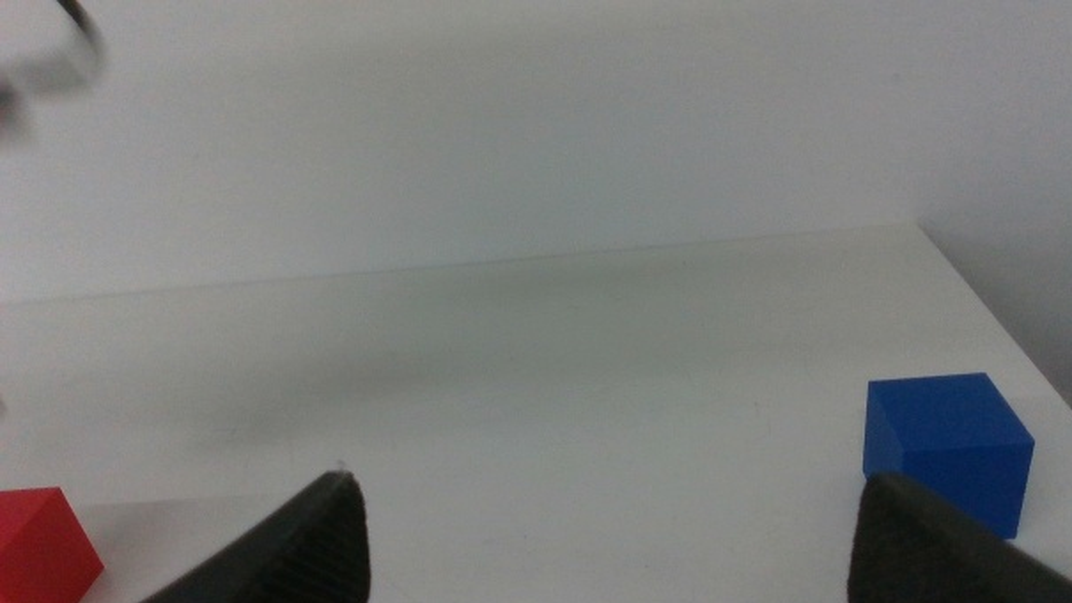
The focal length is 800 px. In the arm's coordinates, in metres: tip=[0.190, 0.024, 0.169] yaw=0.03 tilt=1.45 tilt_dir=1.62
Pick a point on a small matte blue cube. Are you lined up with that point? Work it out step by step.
Small matte blue cube: pixel (947, 433)
Going straight down, the gripper lands: below the image
Offset right in the image ≈ 0.130 m
Offset up in the image ≈ 0.169 m
Image right, in the arm's axes = (cos(yaw), sin(yaw)) = (cos(0.03), sin(0.03)) = (1.000, 0.030)
Image up, in the arm's axes = (-sin(yaw), cos(yaw)) = (-0.030, 1.000)
Move = offset right · image right + offset up · image up = 0.130 · (1.000, 0.030) + 0.169 · (-0.030, 1.000) = (0.125, 0.173) m
Target = tip + move = (0.190, 0.024) + (0.125, 0.173) = (0.315, 0.197) m
Length of the move = √(0.125² + 0.173²) = 0.213 m
Lined up (within 0.02 m)? 0.213 ≥ 0.02, so no
